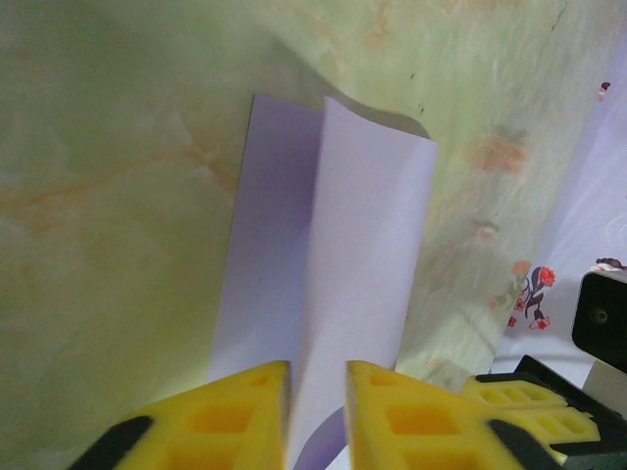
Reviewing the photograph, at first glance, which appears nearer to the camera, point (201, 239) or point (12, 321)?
point (12, 321)

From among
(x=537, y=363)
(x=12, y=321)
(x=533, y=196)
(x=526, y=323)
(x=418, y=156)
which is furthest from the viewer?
(x=526, y=323)

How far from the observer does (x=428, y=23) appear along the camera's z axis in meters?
0.126

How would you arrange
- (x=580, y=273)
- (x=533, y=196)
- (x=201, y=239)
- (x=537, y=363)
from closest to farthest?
(x=201, y=239), (x=537, y=363), (x=533, y=196), (x=580, y=273)

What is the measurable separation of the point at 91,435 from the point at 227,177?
0.060 m

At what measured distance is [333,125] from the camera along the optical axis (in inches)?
4.04

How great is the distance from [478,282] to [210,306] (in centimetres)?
28.3

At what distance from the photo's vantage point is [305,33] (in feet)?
0.285

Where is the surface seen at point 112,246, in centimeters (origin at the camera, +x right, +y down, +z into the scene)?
(-3.6, 0.2, 6.9)

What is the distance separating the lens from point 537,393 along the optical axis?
18.0 cm

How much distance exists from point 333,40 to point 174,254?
0.064 m

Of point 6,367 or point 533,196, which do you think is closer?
point 6,367

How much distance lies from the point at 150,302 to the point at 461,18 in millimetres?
146

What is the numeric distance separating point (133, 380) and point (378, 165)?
90 mm

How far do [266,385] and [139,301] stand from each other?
1.20 inches

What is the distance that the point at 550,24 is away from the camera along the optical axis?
23.6 cm

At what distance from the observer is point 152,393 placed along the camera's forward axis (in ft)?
0.287

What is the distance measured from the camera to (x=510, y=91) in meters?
0.220

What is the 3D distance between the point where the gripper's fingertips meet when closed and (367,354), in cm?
7.2

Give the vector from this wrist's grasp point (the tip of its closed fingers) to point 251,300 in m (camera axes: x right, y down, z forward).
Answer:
(-0.018, -0.012, 0.008)

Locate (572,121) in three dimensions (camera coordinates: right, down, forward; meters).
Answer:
(0.296, -0.129, 0.435)

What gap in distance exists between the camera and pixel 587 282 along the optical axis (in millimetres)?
190

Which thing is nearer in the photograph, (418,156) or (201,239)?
(201,239)

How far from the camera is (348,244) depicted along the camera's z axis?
0.122m

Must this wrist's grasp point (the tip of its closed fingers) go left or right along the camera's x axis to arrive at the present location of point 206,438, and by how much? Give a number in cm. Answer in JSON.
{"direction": "left", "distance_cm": 1.8}

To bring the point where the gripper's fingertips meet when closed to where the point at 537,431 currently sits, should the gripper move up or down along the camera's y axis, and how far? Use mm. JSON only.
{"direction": "down", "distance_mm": 48}

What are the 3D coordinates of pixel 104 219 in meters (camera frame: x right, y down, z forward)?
(-0.036, -0.003, 0.066)
